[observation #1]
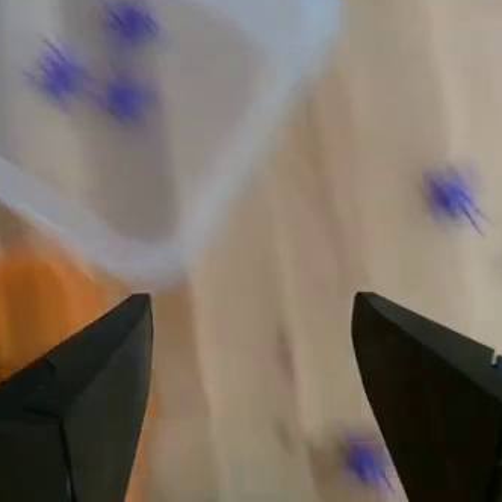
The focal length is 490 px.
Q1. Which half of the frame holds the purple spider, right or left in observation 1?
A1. Right

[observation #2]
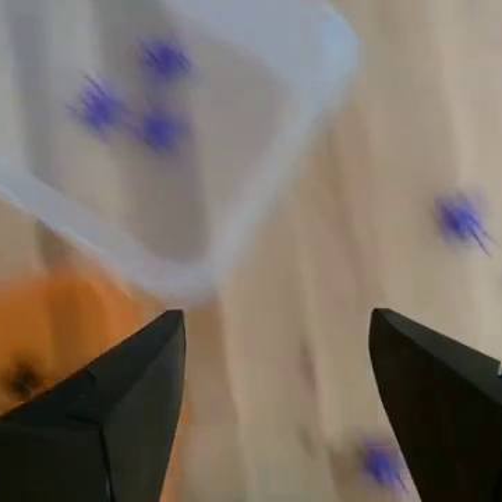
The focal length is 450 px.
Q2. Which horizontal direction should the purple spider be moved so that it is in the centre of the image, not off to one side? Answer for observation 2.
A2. Left

